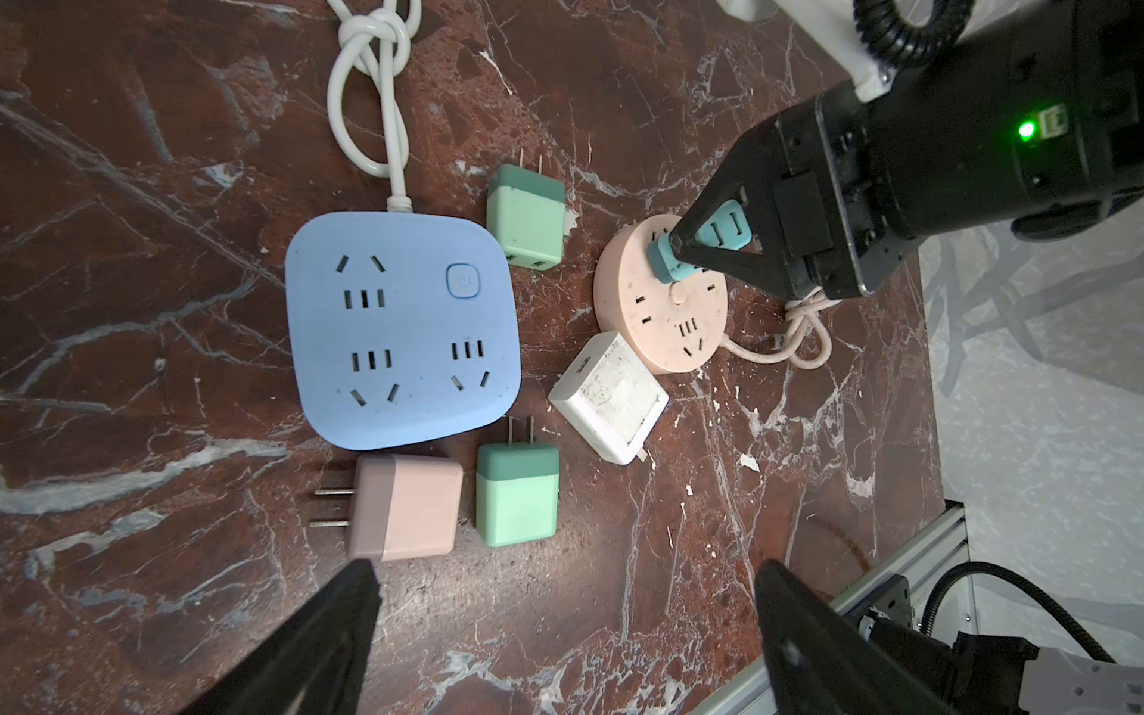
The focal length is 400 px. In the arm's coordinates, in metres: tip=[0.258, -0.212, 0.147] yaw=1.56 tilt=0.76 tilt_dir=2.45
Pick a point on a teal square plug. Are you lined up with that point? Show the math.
Teal square plug: pixel (526, 197)
Spot straight below the gripper: (441, 492)
Gap right in the picture ≈ 0.040 m
Gap up in the picture ≈ 0.143 m
Picture right, in the arm's axes = (cos(yaw), sin(yaw)) = (cos(1.56), sin(1.56)) = (0.011, 1.000)
Picture up, in the arm's axes = (-sin(yaw), cos(yaw)) = (-1.000, 0.011)
Move = gap right × picture right + gap up × picture up = 0.040 × (0.011, 1.000) + 0.143 × (-1.000, 0.011) = (-0.143, 0.042) m
Target = tip + move = (0.258, -0.212) + (-0.143, 0.042) = (0.115, -0.170) m
Length of the move = √((-0.143)² + 0.042²) = 0.149 m
Lined up (within 0.02 m)? 0.149 ≥ 0.02, so no
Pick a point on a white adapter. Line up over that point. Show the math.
White adapter: pixel (609, 395)
Spot straight below the gripper: (441, 492)
Gap right in the picture ≈ 0.094 m
Gap up in the picture ≈ 0.043 m
Picture right, in the arm's axes = (cos(yaw), sin(yaw)) = (cos(1.56), sin(1.56)) = (0.011, 1.000)
Picture up, in the arm's axes = (-sin(yaw), cos(yaw)) = (-1.000, 0.011)
Move = gap right × picture right + gap up × picture up = 0.094 × (0.011, 1.000) + 0.043 × (-1.000, 0.011) = (-0.042, 0.094) m
Target = tip + move = (0.258, -0.212) + (-0.042, 0.094) = (0.216, -0.118) m
Length of the move = √((-0.042)² + 0.094²) = 0.103 m
Already lined up (within 0.02 m)? 0.103 ≥ 0.02, so no
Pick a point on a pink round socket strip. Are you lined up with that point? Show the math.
Pink round socket strip: pixel (669, 321)
Spot straight below the gripper: (441, 492)
Gap right in the picture ≈ 0.142 m
Gap up in the picture ≈ 0.088 m
Picture right, in the arm's axes = (cos(yaw), sin(yaw)) = (cos(1.56), sin(1.56)) = (0.011, 1.000)
Picture up, in the arm's axes = (-sin(yaw), cos(yaw)) = (-1.000, 0.011)
Move = gap right × picture right + gap up × picture up = 0.142 × (0.011, 1.000) + 0.088 × (-1.000, 0.011) = (-0.086, 0.143) m
Target = tip + move = (0.258, -0.212) + (-0.086, 0.143) = (0.172, -0.069) m
Length of the move = √((-0.086)² + 0.143²) = 0.167 m
Lined up (within 0.02 m)? 0.167 ≥ 0.02, so no
